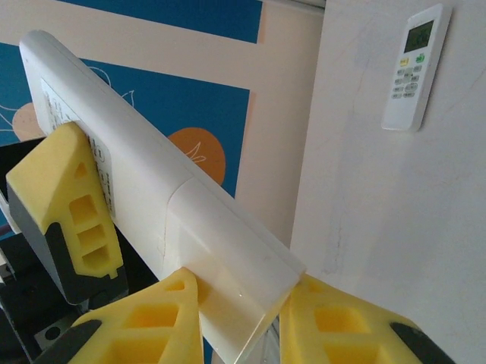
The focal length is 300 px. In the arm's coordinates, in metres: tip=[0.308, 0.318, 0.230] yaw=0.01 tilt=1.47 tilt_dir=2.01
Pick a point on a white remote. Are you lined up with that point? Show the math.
White remote: pixel (152, 189)
Going straight down, the gripper lands at: (245, 288)
Offset right in the image ≈ 0.018 m (measured parallel to the ground, though from here the point appears left of the landing spot)
Offset up in the image ≈ 0.020 m
Image right, in the arm's axes = (cos(yaw), sin(yaw)) = (cos(0.01), sin(0.01)) = (1.000, 0.010)
Image up, in the arm's axes = (-sin(yaw), cos(yaw)) = (-0.010, 1.000)
Move = offset right * image right + offset up * image up = 0.018 * (1.000, 0.010) + 0.020 * (-0.010, 1.000) = (0.018, 0.020) m
Target = tip + move = (0.308, 0.318) + (0.018, 0.020) = (0.326, 0.338) m
Distance to move = sqrt(0.018^2 + 0.020^2) = 0.027 m
Lined up (within 0.02 m)? 0.027 >= 0.02, so no
